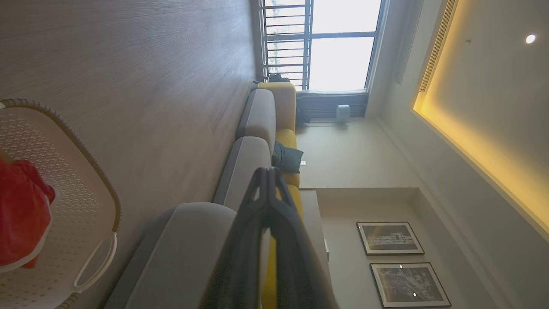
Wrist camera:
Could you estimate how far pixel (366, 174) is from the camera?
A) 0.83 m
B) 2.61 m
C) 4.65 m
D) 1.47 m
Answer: B
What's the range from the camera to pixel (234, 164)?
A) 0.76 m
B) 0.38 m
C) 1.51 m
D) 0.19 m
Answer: C
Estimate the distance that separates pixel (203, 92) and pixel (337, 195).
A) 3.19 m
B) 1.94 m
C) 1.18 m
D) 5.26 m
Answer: B
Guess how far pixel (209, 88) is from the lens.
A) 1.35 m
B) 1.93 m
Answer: A
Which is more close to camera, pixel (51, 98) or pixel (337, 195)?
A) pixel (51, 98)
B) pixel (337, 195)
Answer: A
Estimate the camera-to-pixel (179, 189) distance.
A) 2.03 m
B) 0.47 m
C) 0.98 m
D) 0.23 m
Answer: C
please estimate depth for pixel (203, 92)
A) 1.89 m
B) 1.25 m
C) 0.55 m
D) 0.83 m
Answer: B
